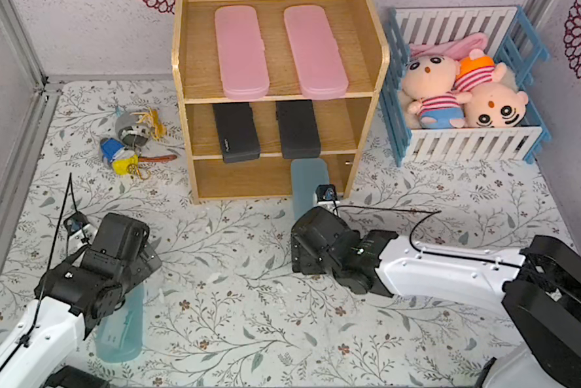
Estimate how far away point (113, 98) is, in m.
1.200
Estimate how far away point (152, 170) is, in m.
1.063
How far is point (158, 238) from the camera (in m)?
0.960
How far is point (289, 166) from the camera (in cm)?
100.1
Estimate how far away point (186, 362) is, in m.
0.821
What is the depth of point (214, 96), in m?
0.768
